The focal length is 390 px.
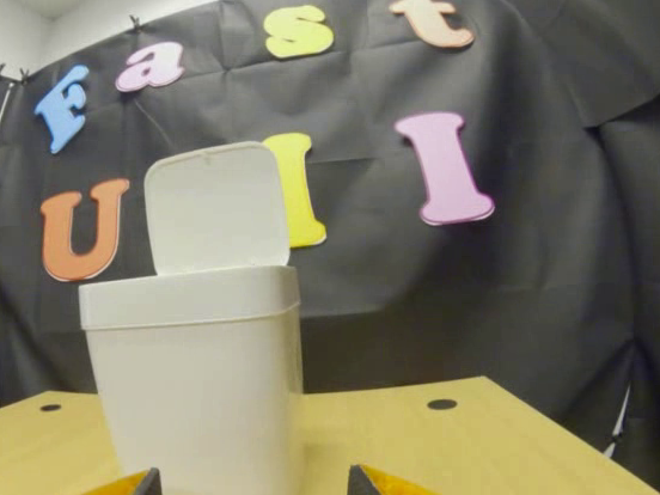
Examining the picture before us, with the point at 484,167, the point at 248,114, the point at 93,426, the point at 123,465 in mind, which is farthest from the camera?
the point at 248,114

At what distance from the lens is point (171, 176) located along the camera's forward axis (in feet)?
1.615

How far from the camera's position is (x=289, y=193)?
0.865 metres

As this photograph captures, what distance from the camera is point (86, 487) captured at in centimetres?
30.4

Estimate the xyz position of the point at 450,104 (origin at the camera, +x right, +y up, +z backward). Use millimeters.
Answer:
(300, 395, -830)

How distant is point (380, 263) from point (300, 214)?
0.216 meters

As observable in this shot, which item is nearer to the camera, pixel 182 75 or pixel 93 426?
pixel 93 426

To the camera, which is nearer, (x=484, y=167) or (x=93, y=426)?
(x=93, y=426)

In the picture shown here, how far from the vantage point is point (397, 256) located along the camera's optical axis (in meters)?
0.795

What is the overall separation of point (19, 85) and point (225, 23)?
0.883 m

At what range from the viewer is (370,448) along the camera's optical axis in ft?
1.489

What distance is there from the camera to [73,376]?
2.698 ft

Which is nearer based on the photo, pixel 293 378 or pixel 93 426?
pixel 293 378

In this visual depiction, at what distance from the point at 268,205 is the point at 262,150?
0.284 feet

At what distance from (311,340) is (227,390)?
0.526 m

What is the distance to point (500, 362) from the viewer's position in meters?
0.741

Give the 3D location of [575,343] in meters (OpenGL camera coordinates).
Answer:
(0.575, -0.210, -0.713)

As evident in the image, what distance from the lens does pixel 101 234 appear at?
0.889m

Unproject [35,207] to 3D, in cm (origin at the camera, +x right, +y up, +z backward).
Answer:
(-88.6, 18.5, -91.6)

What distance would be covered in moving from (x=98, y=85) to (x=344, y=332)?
115.7 centimetres

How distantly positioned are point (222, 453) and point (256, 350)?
0.363ft

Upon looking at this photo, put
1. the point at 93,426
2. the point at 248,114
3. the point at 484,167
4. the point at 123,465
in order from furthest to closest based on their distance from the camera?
the point at 248,114
the point at 484,167
the point at 93,426
the point at 123,465

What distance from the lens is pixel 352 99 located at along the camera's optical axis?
35.11 inches
